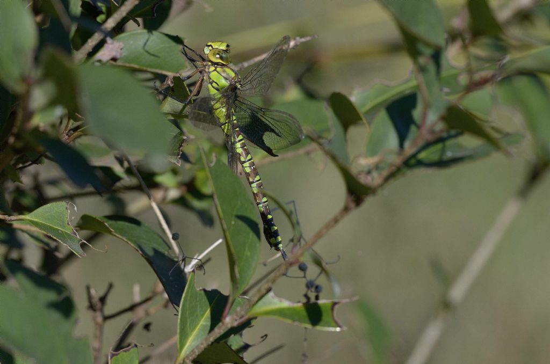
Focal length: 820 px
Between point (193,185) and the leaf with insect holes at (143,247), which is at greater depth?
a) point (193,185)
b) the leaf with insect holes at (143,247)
a)
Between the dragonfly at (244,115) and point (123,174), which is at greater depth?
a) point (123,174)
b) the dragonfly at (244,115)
b)
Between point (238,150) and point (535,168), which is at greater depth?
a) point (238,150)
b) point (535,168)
b)
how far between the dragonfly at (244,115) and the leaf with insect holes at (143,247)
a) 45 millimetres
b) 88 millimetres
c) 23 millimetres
b)
